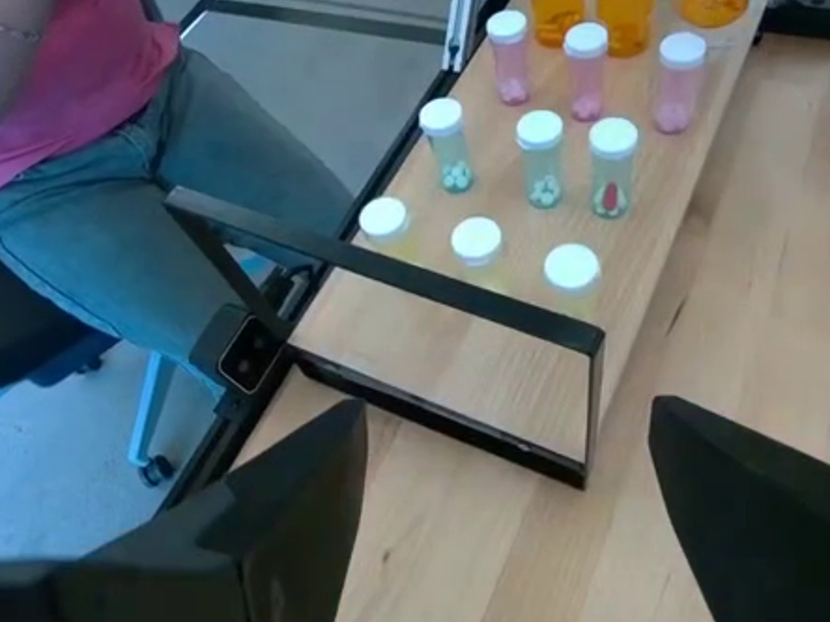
Q1. If the right half of the photo were blacked out, could you still see the small pink medicine bottle at (x=683, y=47)?
A: no
B: yes
A1. A: no

Q2. Is more or less of the orange bottle at (x=550, y=21) found on the photo's right half than on its left half?
A: more
B: less
A2. A: more

Q3. From the viewpoint of someone standing in front of the camera but facing away from the lens, on which side, right or left, does the orange bottle at (x=550, y=21) sit relative to the small pink medicine bottle at (x=683, y=47)?
A: left
B: right
A3. A: left

